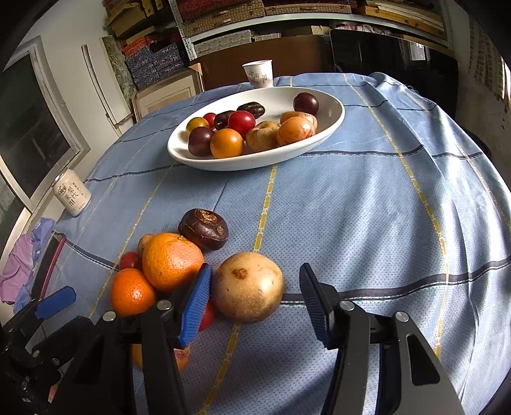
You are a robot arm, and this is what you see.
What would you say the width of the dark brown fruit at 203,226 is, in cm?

3.9 cm

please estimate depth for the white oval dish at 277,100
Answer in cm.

31.8 cm

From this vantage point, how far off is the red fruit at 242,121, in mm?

206 mm

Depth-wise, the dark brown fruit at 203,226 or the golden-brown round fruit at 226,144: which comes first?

the dark brown fruit

